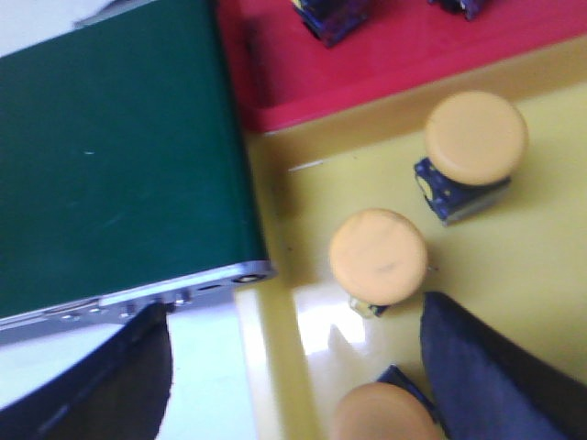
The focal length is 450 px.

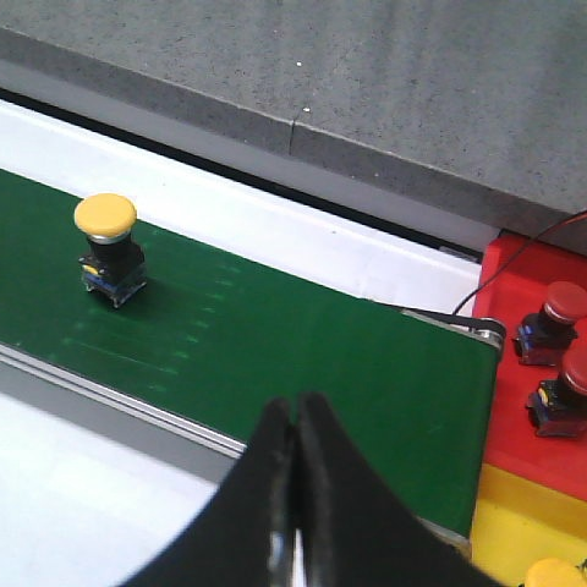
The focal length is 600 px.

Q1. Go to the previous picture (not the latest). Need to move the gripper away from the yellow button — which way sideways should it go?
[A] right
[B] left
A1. B

